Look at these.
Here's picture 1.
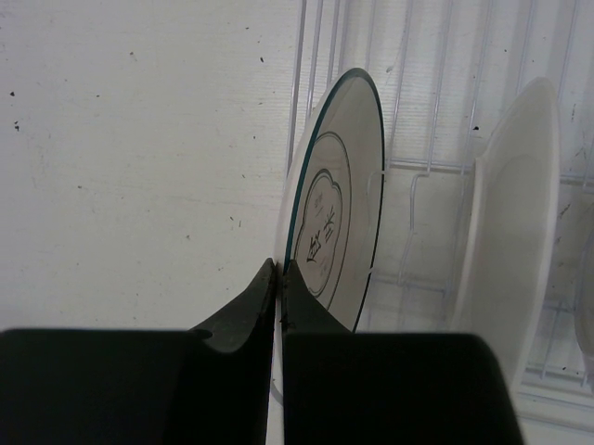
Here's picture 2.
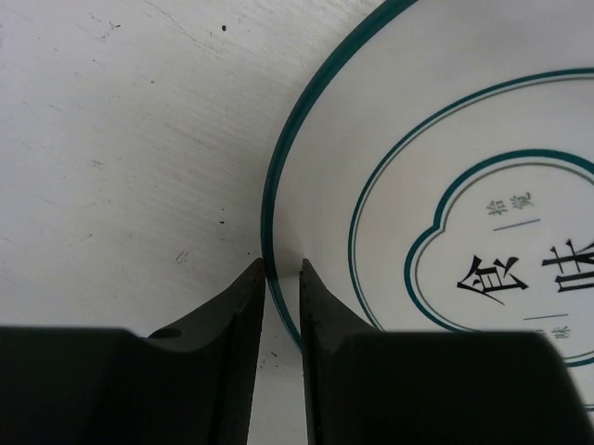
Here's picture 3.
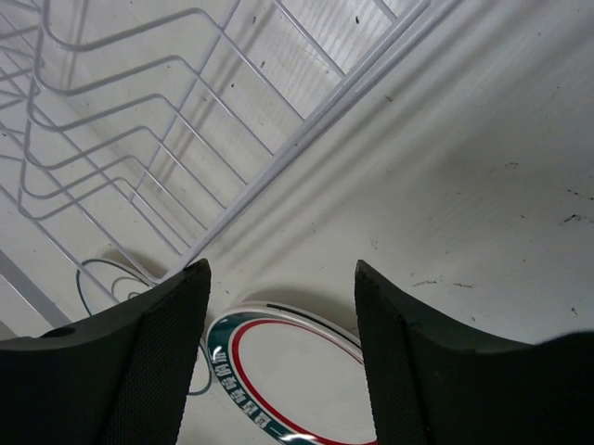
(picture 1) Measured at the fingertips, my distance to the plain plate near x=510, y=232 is 9.8 centimeters.
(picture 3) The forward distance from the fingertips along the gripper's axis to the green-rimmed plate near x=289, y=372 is 2.5 centimeters.
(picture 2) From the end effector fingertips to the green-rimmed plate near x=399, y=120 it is 7.2 centimeters.
